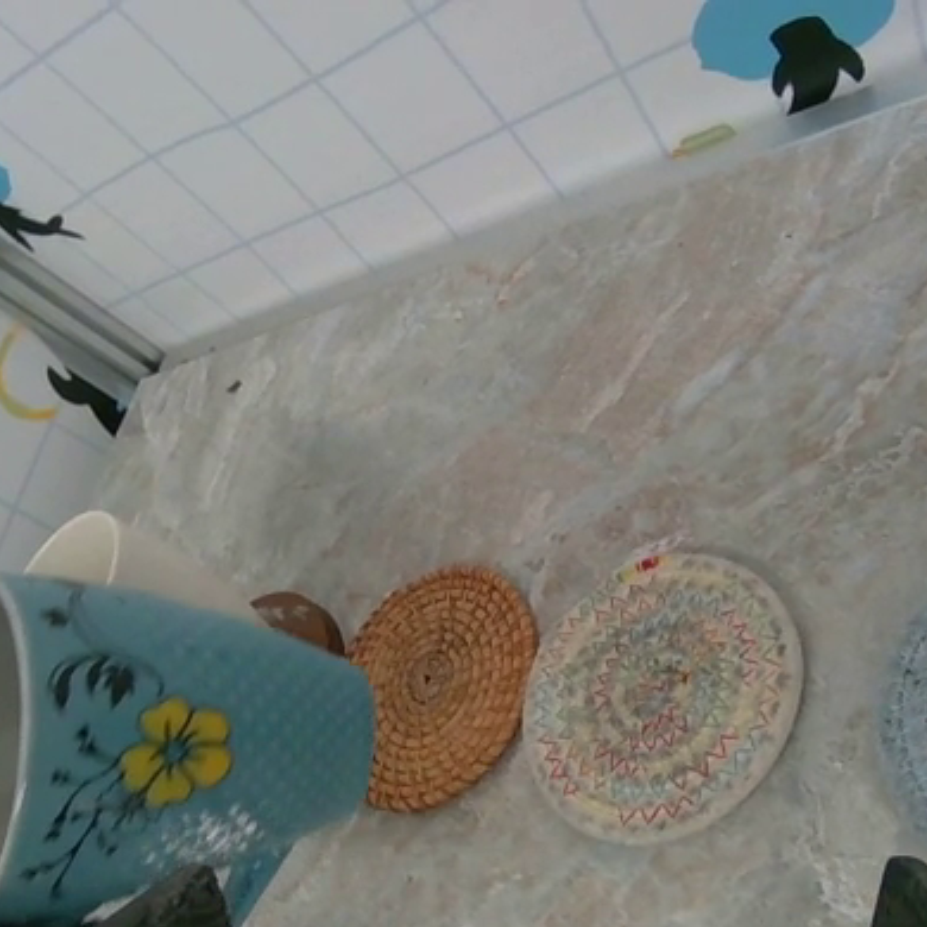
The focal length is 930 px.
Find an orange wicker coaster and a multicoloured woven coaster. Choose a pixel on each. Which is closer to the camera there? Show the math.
Orange wicker coaster: pixel (443, 647), depth ≈ 39.3 cm
Multicoloured woven coaster: pixel (666, 683), depth ≈ 32.0 cm
Depths: 32.0 < 39.3
Answer: multicoloured woven coaster
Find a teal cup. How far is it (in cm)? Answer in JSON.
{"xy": [117, 738], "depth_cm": 20.9}
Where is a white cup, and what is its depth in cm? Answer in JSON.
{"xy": [110, 552], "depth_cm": 39.3}
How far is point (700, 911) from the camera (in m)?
0.286
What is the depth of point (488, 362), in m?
0.472
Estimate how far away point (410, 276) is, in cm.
58.8
